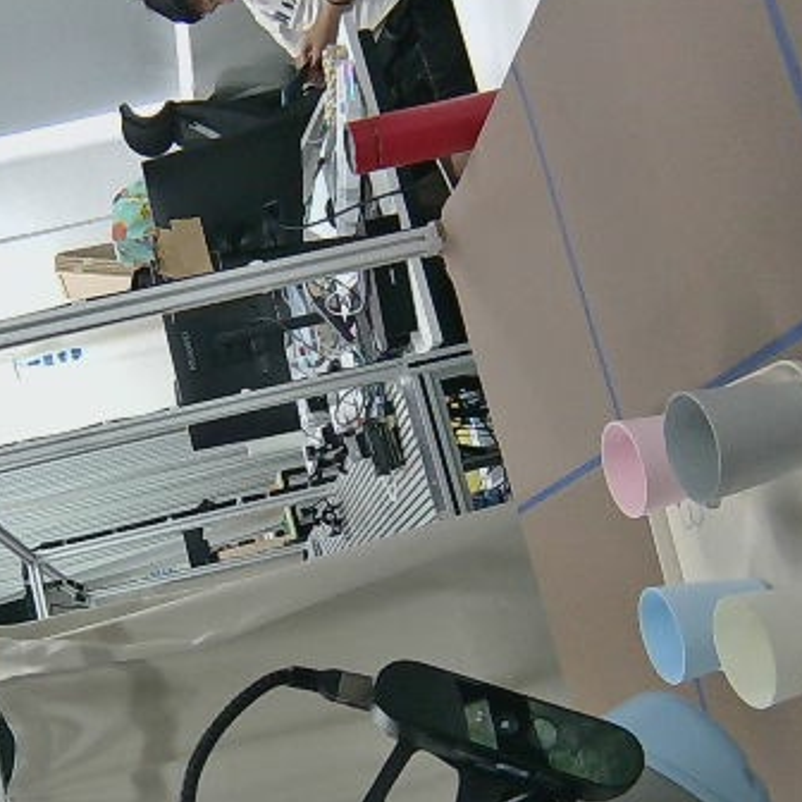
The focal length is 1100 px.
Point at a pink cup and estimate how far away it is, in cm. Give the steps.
Position in the image: (636, 466)
Edge pixels: (626, 420), (651, 510)
Span in pixels = sqrt((651 - 626)**2 + (510 - 420)**2) = 93 px
Physical span ~ 7.0 cm
Distance = focal length * physical span / span in pixels = 1100 * 7.0 / 93 = 82.8 cm
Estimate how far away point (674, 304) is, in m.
0.89
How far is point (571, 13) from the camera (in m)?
0.95
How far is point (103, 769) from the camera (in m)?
1.99
